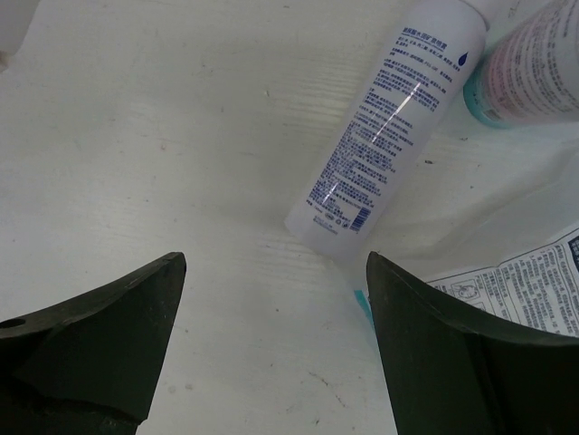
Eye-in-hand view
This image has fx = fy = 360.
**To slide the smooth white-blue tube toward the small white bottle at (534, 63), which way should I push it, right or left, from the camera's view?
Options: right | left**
right

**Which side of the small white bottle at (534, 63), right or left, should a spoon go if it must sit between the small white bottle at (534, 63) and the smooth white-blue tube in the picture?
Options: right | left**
left

